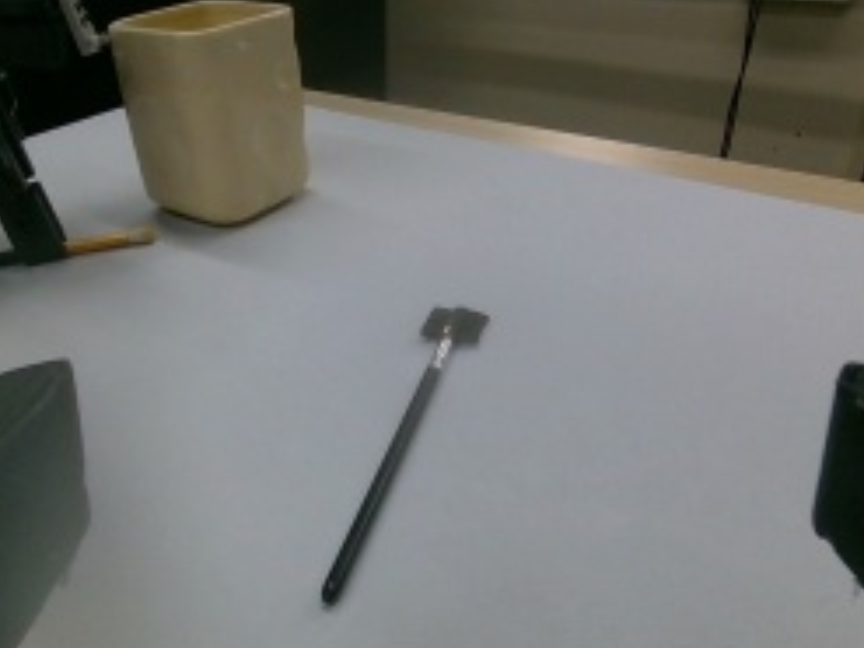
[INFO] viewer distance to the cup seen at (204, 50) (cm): 38.6
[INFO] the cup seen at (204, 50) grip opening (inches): 3.8
